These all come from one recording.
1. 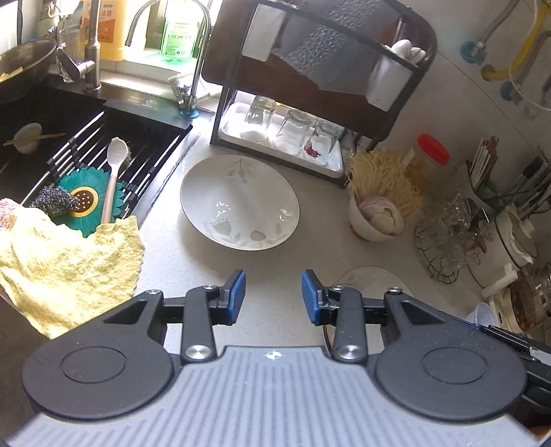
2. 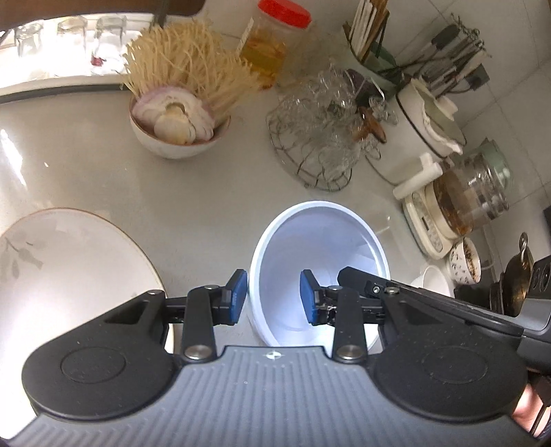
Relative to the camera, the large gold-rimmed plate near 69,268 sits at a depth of seventeen centimetres.
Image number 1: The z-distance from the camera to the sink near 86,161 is forty-five centimetres.
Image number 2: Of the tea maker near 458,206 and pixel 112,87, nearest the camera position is pixel 112,87.
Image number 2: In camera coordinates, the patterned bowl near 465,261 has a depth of forty-six centimetres.
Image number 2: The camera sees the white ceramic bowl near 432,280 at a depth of forty-three centimetres.
